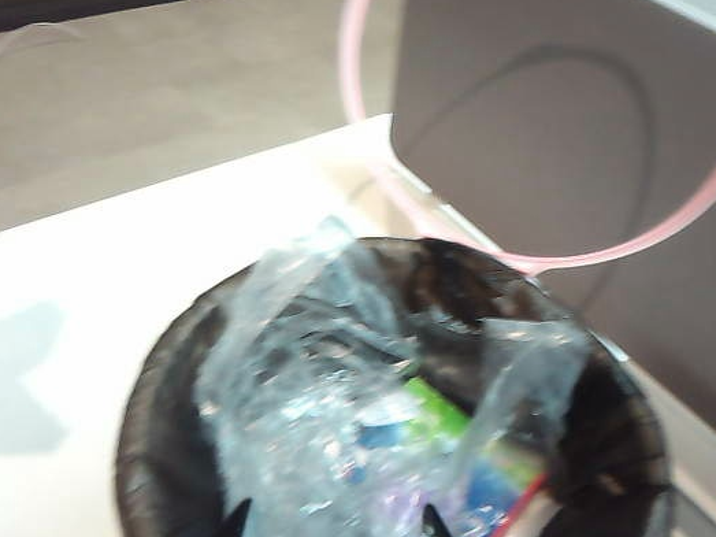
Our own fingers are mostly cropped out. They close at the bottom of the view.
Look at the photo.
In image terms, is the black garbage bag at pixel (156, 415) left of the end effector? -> Yes
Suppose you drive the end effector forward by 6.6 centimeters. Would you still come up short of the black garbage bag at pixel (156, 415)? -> Yes
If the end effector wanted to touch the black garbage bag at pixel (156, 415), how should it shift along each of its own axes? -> Left by 10.0 centimeters, down by 11.8 centimeters, forward by 14.0 centimeters
